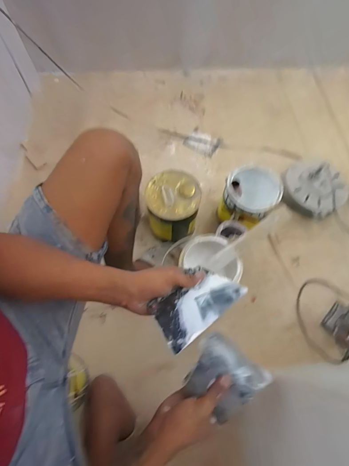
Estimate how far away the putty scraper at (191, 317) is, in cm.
41.1
